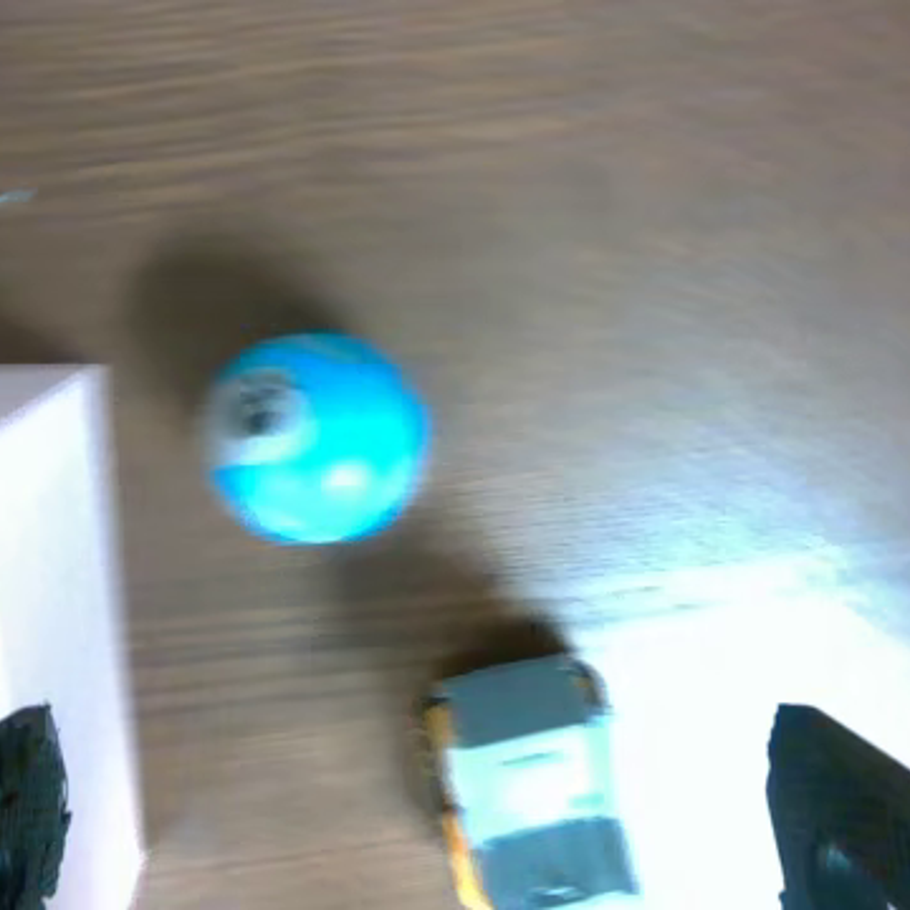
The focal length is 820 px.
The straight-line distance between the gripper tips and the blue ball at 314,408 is 12.4 centimetres.
